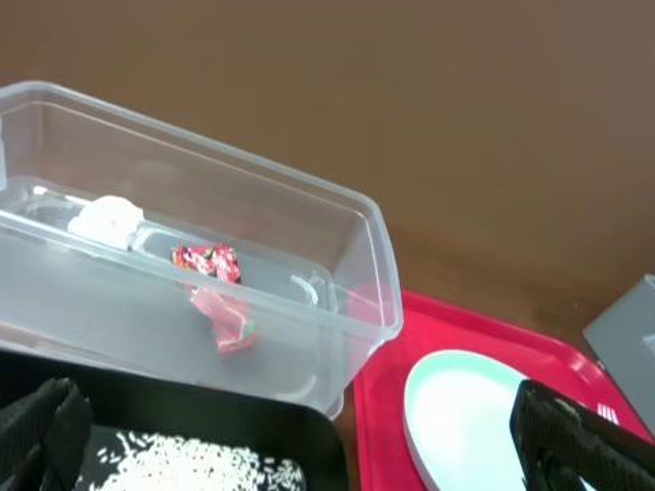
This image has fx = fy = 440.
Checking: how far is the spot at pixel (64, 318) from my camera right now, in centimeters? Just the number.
26.9

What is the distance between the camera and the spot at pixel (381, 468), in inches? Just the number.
11.9

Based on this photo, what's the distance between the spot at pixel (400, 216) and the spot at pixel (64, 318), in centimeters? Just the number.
48.9

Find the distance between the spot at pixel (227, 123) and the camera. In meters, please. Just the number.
0.578

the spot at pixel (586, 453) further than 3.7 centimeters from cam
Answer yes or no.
Yes

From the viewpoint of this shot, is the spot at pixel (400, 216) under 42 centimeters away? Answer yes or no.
No

